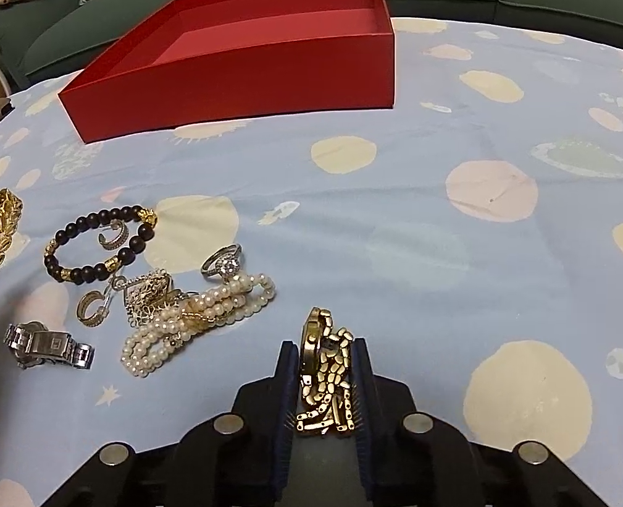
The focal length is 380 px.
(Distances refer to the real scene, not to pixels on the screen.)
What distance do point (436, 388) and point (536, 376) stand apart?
3.7cm

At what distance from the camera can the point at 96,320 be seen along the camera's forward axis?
0.152 metres

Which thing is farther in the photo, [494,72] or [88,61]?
[88,61]

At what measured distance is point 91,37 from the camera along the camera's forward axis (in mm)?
819

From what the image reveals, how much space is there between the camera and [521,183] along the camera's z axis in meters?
0.168

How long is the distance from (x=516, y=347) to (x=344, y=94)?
0.560 ft

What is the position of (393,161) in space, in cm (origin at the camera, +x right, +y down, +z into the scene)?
(4.2, -4.8, 18.9)

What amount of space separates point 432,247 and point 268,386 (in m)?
0.092

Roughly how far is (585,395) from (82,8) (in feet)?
4.770

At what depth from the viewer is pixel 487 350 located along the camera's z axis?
4.75 inches

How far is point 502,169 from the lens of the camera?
0.578 feet

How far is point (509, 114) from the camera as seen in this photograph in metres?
0.206

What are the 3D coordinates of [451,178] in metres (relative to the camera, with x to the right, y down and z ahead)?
(0.069, -0.037, 0.176)

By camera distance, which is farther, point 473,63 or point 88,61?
point 88,61

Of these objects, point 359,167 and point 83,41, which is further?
point 83,41

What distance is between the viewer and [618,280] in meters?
0.126

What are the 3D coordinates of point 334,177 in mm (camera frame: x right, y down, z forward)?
(12, -38, 187)

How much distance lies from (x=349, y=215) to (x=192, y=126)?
0.140m

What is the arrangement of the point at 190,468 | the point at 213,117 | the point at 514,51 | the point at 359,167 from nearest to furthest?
1. the point at 190,468
2. the point at 359,167
3. the point at 213,117
4. the point at 514,51

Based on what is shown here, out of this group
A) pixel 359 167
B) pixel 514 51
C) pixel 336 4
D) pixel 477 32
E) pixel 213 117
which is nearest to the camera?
pixel 359 167

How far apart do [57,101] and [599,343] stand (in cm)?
52.4

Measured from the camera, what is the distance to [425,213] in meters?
0.164

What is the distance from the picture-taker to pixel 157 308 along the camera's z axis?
14.9cm
